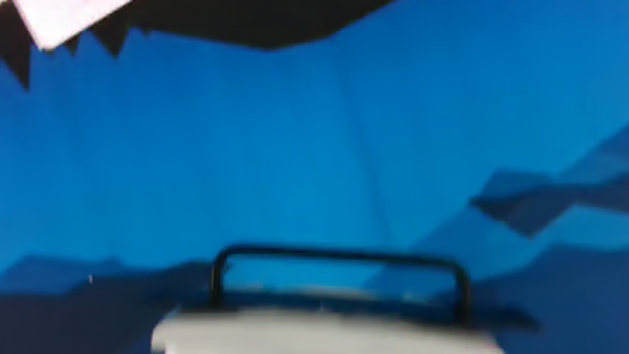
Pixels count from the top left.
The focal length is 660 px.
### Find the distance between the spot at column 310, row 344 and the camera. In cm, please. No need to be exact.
31 cm, roughly.

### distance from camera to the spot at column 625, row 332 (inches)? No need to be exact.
Roughly 19 in from the viewpoint.

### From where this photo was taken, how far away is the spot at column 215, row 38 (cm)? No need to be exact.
49 cm, roughly.

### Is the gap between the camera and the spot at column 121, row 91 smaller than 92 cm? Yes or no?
Yes

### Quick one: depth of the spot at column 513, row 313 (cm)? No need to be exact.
Close to 49 cm.

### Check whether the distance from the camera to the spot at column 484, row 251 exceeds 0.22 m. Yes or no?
Yes

